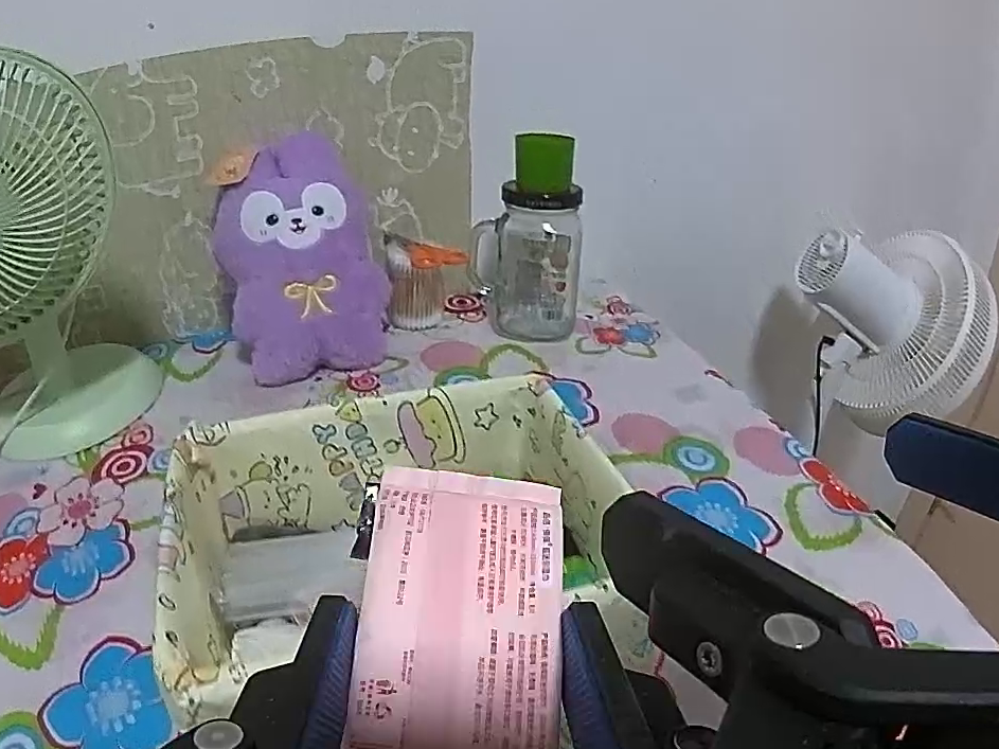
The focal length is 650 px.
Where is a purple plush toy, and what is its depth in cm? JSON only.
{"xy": [311, 301], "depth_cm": 50.9}
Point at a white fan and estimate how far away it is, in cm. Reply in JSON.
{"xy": [911, 301], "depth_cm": 64.3}
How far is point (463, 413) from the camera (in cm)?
33.7
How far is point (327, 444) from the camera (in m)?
0.321
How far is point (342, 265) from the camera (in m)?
0.519
